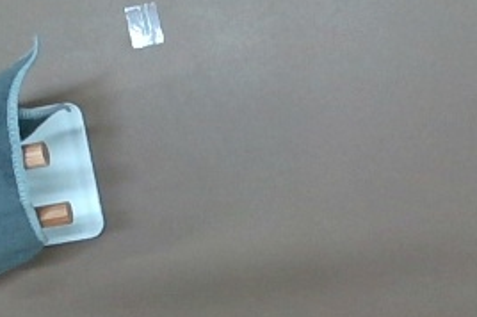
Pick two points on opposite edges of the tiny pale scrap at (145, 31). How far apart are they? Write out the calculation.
Actual size ≈ 3.2 cm
Edges: (140, 5), (148, 47)
Size in pixels = √((148 − 140)² + (47 − 5)²) = 43 px
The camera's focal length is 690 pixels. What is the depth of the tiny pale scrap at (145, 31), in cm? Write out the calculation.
Distance from the camera = focal length × actual size ÷ size in pixels = 690 × 3.2 ÷ 43 = 51.3 cm
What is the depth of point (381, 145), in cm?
54.3
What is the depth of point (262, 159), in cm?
54.3
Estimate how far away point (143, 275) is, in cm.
55.6
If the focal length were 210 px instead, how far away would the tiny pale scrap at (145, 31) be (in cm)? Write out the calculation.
Distance from the camera = focal length × actual size ÷ size in pixels = 210 × 3.2 ÷ 43 = 15.6 cm
